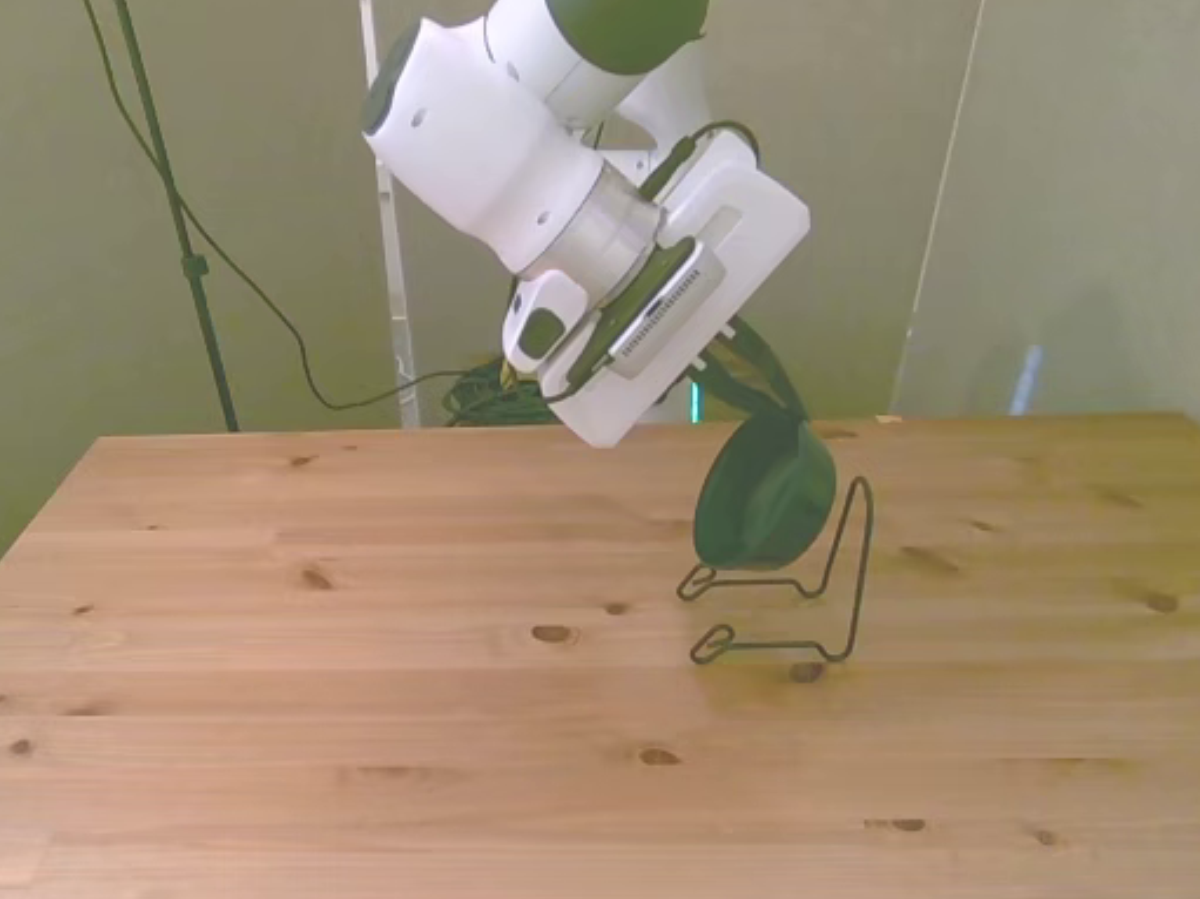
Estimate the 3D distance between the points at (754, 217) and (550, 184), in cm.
12.9
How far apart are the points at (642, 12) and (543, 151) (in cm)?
8.5
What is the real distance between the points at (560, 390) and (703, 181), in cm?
15.1
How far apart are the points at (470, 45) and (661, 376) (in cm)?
22.6
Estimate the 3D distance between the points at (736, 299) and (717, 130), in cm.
10.0
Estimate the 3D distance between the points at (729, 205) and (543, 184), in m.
0.117
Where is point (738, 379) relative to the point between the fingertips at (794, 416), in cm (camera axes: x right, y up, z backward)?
-4.6, 2.2, 2.8
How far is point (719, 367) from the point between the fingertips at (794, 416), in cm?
7.3
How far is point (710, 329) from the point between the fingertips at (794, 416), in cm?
10.0
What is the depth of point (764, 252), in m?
0.564
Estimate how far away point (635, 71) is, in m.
0.527
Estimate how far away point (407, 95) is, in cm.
49.3
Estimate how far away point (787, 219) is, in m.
0.555
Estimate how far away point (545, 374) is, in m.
0.583
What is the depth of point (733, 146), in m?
0.548
